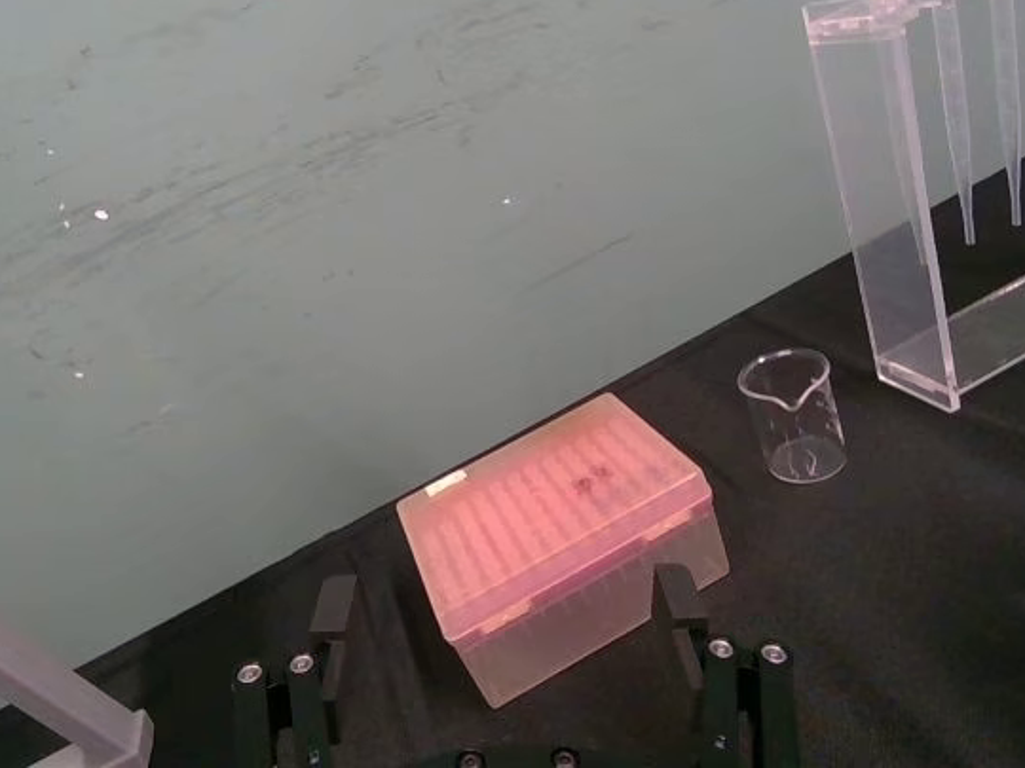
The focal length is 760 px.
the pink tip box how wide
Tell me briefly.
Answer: Just about 11.4 cm.
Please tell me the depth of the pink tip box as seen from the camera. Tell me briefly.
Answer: Looks like 28.5 cm.
